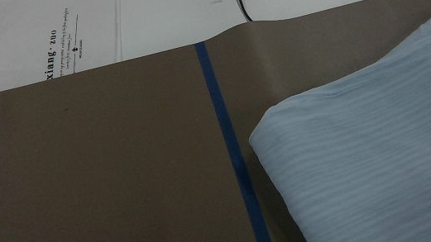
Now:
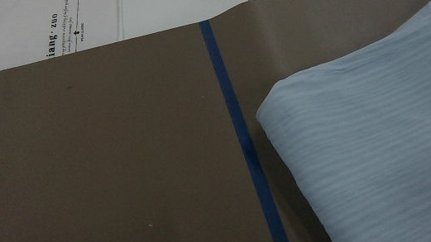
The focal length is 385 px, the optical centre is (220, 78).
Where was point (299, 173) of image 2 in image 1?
[290, 200]
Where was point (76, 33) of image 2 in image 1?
[74, 50]
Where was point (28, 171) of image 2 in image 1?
[25, 194]
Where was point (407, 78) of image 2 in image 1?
[398, 103]
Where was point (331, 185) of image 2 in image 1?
[320, 212]
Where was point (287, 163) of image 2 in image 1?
[278, 190]
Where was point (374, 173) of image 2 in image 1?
[364, 199]
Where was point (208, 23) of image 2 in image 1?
[203, 45]
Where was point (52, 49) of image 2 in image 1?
[51, 66]
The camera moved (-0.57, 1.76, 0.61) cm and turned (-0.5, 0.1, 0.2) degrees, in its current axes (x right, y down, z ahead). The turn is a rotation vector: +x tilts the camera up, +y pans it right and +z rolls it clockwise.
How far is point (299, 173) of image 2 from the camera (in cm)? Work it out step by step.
In image 1: (290, 200)
Lens distortion: small
Corrected for the turn = (290, 200) rotated by (0.5, -0.1, -0.2) degrees = (290, 196)
Shift in y = 196 − 173 = 23 px
Pixels from centre = 196 − 78 = 118 px
Depth = (focal length × move down − pixels from centre × move ahead) / shift = (385 × 1.76 − 118 × 0.61) / 23 = (677.6 − 71.98) / 23 = 605.62 / 23 = 26.3 cm
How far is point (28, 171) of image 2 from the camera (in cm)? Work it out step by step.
In image 1: (25, 194)
Lens distortion: small
Corrected for the turn = (25, 194) rotated by (0.5, -0.1, -0.2) degrees = (25, 191)
Shift in y = 191 − 171 = 20 px
Pixels from centre = 191 − 78 = 113 px
Depth = (focal length × move down − pixels from centre × move ahead) / shift = (385 × 1.76 − 113 × 0.61) / 20 = (677.6 − 68.93) / 20 = 608.67 / 20 = 30.4 cm
